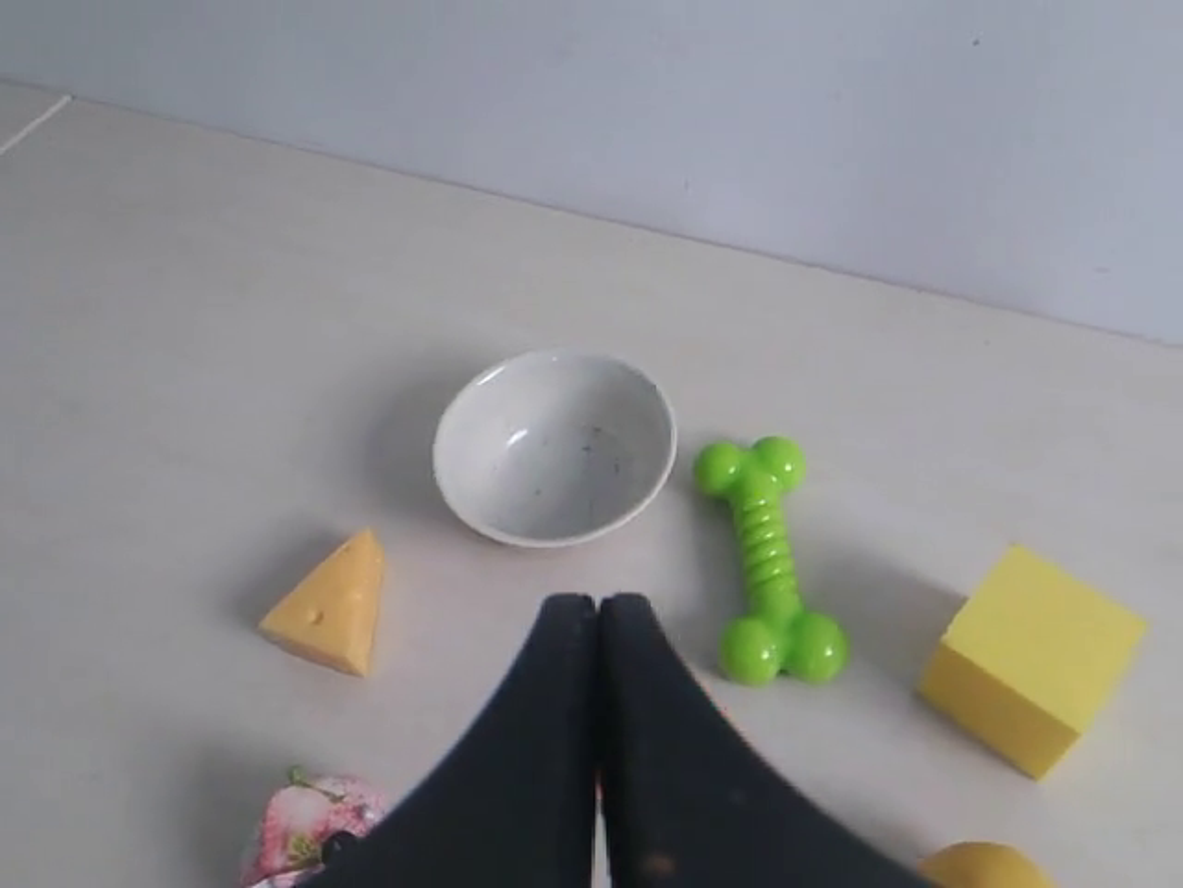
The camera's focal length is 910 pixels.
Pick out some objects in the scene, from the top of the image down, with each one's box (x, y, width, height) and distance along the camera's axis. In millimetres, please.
white bowl: [433, 352, 244, 196], 518 mm
green bone toy: [693, 437, 155, 247], 422 mm
orange cheese wedge: [259, 529, 125, 148], 442 mm
yellow cube: [919, 546, 227, 233], 373 mm
pink floral fabric object: [238, 768, 152, 120], 367 mm

